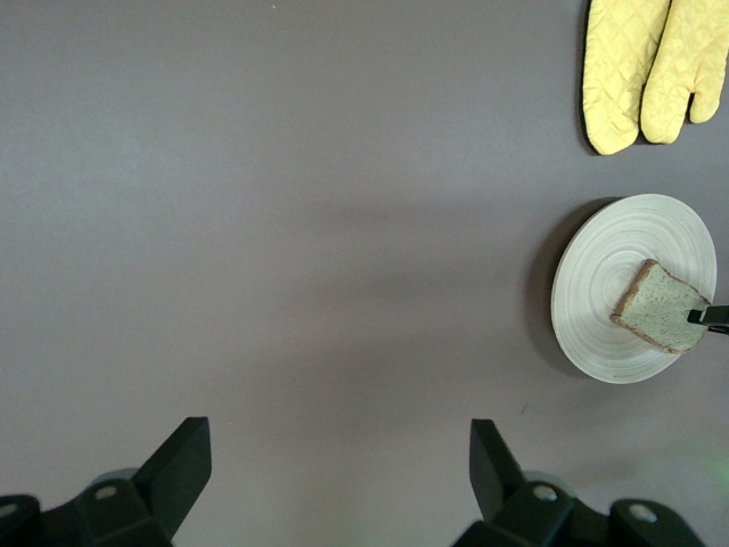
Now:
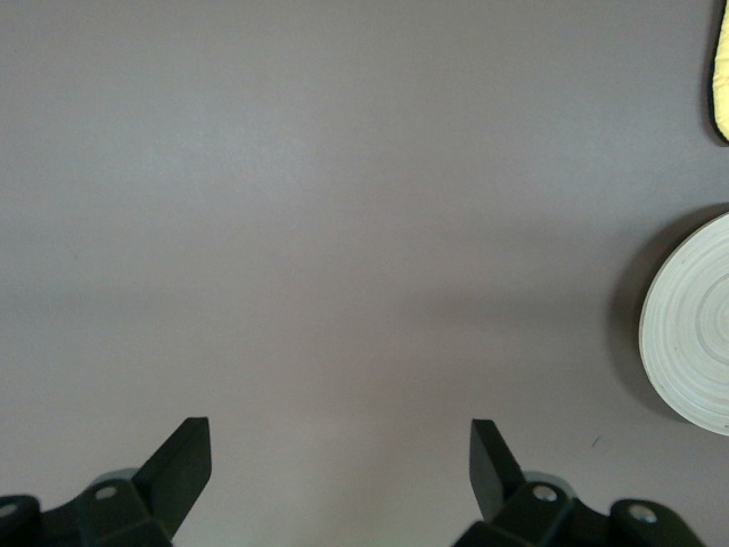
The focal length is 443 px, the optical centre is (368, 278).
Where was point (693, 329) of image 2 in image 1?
[586, 302]
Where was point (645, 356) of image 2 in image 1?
[556, 326]
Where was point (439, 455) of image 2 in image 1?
[398, 442]
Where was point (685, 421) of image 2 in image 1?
[586, 375]
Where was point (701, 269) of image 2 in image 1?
[588, 253]
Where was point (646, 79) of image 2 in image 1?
[535, 101]
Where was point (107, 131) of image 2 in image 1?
[25, 166]
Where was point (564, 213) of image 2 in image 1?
[483, 216]
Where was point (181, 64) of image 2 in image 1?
[109, 93]
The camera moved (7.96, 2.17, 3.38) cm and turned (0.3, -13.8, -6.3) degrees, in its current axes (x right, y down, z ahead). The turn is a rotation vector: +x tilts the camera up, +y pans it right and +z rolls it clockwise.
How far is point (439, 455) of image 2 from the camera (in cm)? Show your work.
In image 1: (398, 442)
Lens distortion: small
Without the rotation = (398, 442) rotated by (-0.3, 13.8, 6.3) degrees = (489, 460)
Shift in x = 489 - 439 = 50 px
Pixels from centre = 489 - 368 = 121 px
Depth = (focal length * move right - pixels from centre * move ahead) / shift = (443 * 7.96 - 121 * 3.38) / 50 = (3526.28 - 408.98) / 50 = 3117.3 / 50 = 62.3 cm
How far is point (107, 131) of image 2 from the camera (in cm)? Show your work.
In image 1: (25, 166)
Lens distortion: small
Without the rotation = (25, 166) rotated by (-0.3, 13.8, 6.3) degrees = (183, 156)
Shift in x = 183 - 107 = 76 px
Pixels from centre = 183 - 368 = -185 px
Depth = (focal length * move right - pixels from centre * move ahead) / shift = (443 * 7.96 - (-185) * 3.38) / 76 = (3526.28 - (-625.3)) / 76 = 4151.58 / 76 = 54.6 cm
